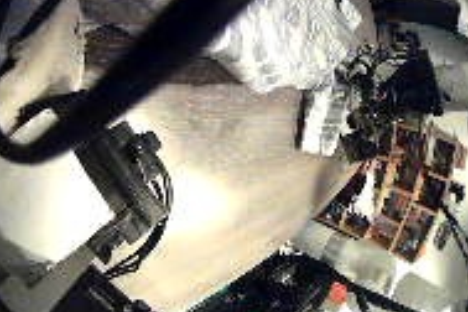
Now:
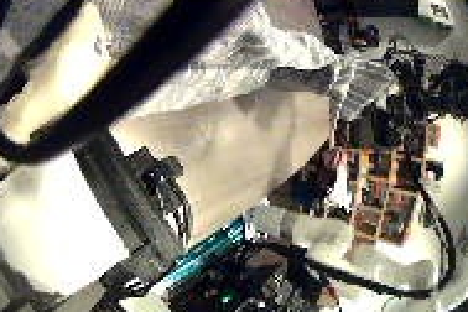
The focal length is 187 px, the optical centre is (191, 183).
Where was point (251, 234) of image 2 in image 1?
[285, 250]
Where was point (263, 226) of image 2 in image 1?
[299, 243]
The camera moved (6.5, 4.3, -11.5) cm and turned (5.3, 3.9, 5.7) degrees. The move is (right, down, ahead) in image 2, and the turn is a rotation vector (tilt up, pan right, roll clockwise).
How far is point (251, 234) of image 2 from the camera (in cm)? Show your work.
In image 1: (285, 250)
Lens distortion: too large to triangulate
Depth: about 62.1 cm
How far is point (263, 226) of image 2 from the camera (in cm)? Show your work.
In image 1: (299, 243)
Lens distortion: too large to triangulate
Depth: about 55.8 cm
